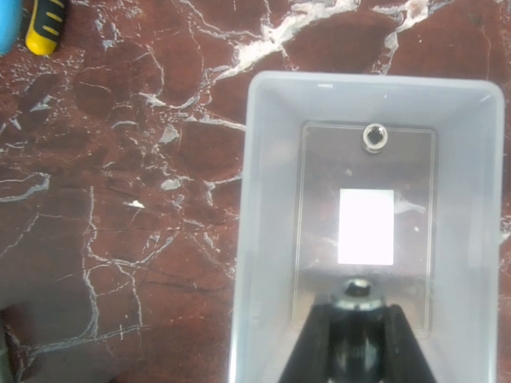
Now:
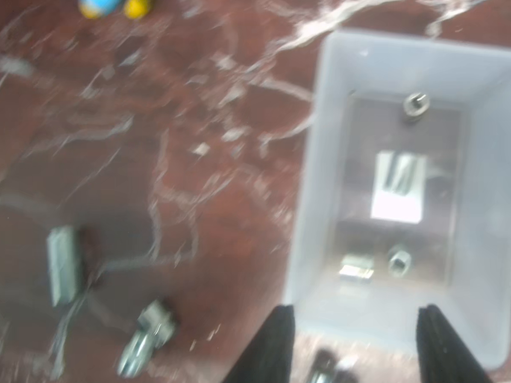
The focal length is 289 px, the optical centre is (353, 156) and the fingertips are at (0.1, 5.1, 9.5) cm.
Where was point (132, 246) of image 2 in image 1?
[67, 322]
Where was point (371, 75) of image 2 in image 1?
[322, 107]
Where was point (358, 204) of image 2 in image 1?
[321, 250]
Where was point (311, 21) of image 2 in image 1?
[253, 42]
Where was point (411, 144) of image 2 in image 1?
[375, 177]
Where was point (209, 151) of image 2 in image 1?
[146, 204]
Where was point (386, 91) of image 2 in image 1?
[342, 120]
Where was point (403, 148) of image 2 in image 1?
[367, 182]
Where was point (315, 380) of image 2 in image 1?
out of view
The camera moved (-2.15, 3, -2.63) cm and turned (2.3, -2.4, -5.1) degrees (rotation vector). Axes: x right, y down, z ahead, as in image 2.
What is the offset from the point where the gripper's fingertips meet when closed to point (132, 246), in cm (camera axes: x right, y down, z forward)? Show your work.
In image 1: (67, 322)
Lens distortion: small
Corrected for the turn = (67, 322) rotated by (-2.3, 2.4, 5.1) degrees = (71, 305)
Shift in x = 71 - 132 = -61 px
Pixels from centre = 71 - 353 = -282 px
Depth = (focal length * move right - pixels from centre * move ahead) / shift = (289 * (-2.15) - (-282) * (-2.63)) / (-61) = (-621.35 - 741.66) / (-61) = -1363.01 / (-61) = 22.3 cm
Right of the camera: about -17.0 cm
Down from the camera: about 6.5 cm
Offset = (right, down, depth) - fingertips = (-17.0, 6.5, 22.3) - (0.1, 5.1, 9.5) = (-17.1, 1.4, 12.8) cm
Would the fingertips close on that exact spot? no
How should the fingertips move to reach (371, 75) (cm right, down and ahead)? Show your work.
In image 1: (322, 107)
Lens distortion: small, but non-square pixels can throw off triangulation
Depth by eye: about 19.5 cm
Right of the camera: about 1.2 cm
Down from the camera: about -5.0 cm
Offset = (right, down, depth) - fingertips = (1.2, -5.0, 19.5) - (0.1, 5.1, 9.5) = (1.1, -10.1, 10.0) cm
Would the fingertips close on that exact spot? no
